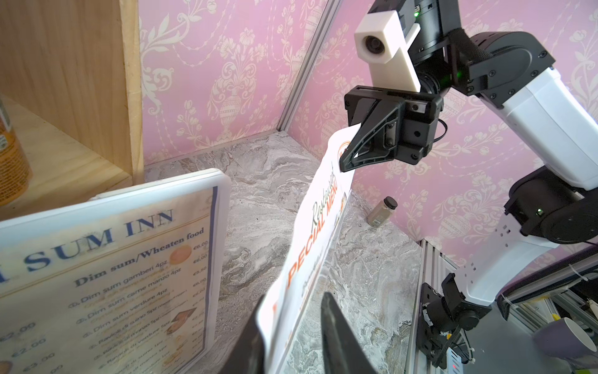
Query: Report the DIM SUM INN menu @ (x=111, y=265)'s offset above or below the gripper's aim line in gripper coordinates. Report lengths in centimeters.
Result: The gripper should go 2.2cm down.
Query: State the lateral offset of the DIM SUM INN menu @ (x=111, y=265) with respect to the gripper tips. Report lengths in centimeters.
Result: Estimate: 12.6cm left.
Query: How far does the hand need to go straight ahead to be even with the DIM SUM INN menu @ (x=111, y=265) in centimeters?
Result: 4.0cm forward.
